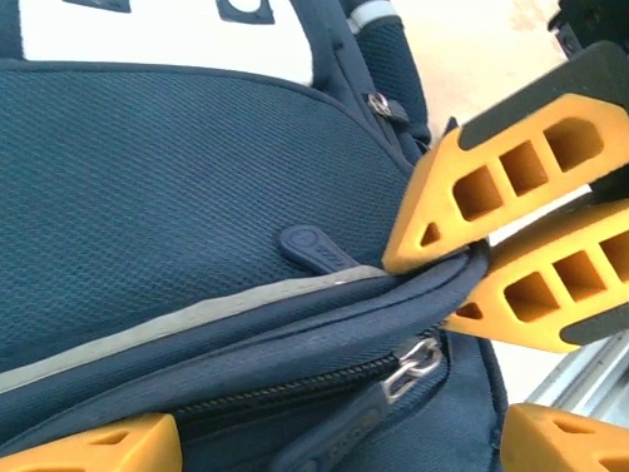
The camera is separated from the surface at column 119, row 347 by 10 cm.
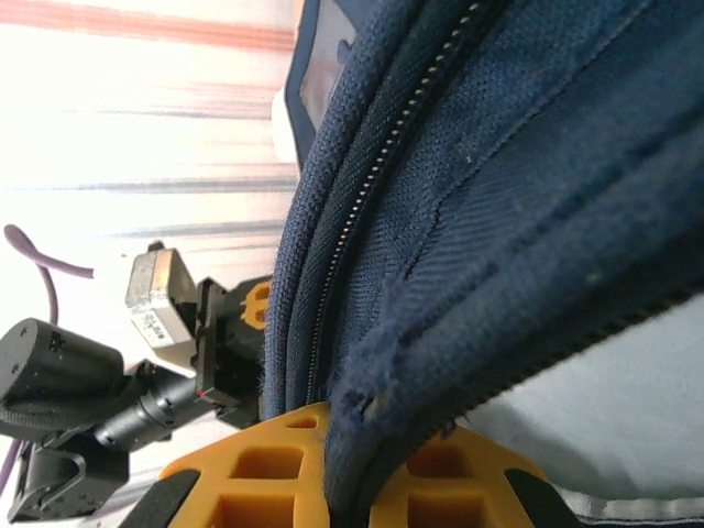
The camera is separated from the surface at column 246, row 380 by 27 cm.
